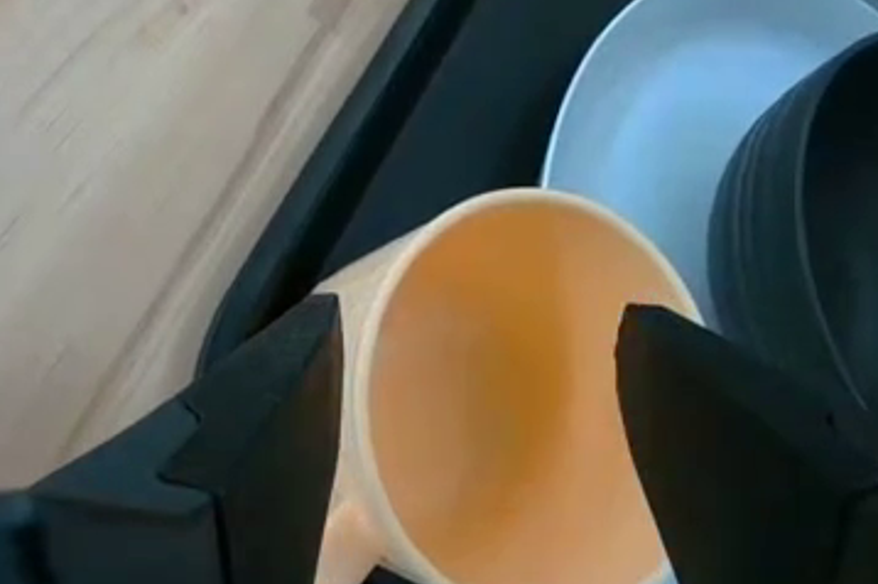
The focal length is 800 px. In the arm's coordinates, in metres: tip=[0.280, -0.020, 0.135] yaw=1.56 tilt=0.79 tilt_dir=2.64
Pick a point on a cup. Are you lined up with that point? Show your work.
Cup: at (486, 491)
Going straight down, the gripper lands at: (239, 397)
Error right in the image ≈ 0.068 m
Error up in the image ≈ -0.025 m
Image right, in the arm's axes = (cos(yaw), sin(yaw)) = (cos(1.56), sin(1.56)) = (0.011, 1.000)
Image up, in the arm's axes = (-sin(yaw), cos(yaw)) = (-1.000, 0.011)
Move = error right × image right + error up × image up = 0.068 × (0.011, 1.000) + (-0.025) × (-1.000, 0.011) = (0.026, 0.068) m
New position = tip + move = (0.280, -0.020) + (0.026, 0.068) = (0.306, 0.048) m
Distance to move = √(0.026² + 0.068²) = 0.073 m
Lined up (within 0.02 m)? 0.073 ≥ 0.02, so no
